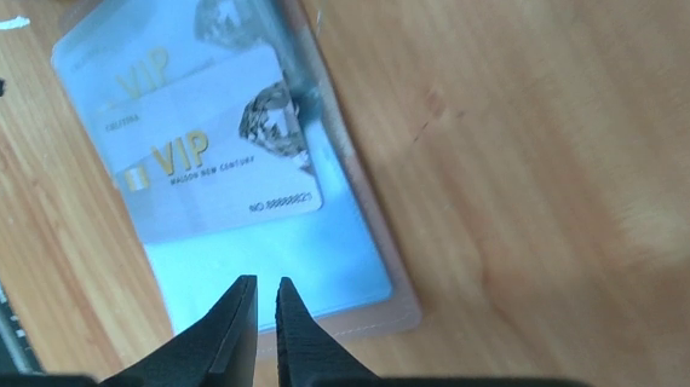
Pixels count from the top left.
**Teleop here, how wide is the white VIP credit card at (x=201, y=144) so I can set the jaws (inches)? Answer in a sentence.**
The white VIP credit card at (x=201, y=144) is roughly 2.1 in across.

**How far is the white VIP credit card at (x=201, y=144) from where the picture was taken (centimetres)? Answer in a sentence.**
In this image, the depth of the white VIP credit card at (x=201, y=144) is roughly 18.1 cm.

